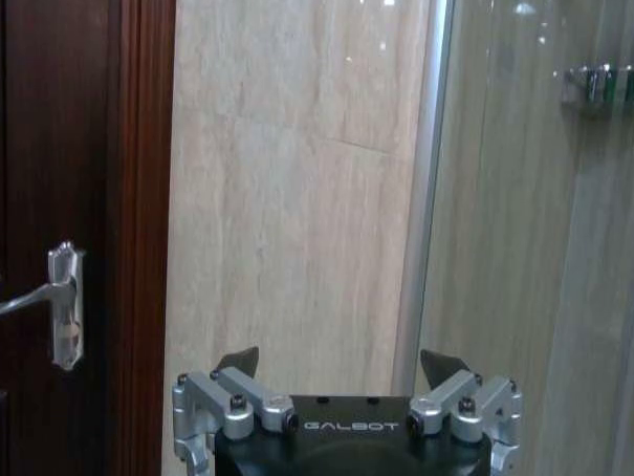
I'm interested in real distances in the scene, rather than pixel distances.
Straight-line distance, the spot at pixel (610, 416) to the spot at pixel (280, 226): 124.8 cm.
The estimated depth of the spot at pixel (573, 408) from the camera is 119.6 cm.
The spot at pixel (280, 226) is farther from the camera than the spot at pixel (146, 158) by 13.5 cm.
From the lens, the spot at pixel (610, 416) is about 111.4 cm away.
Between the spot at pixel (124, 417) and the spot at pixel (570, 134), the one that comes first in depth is the spot at pixel (124, 417).
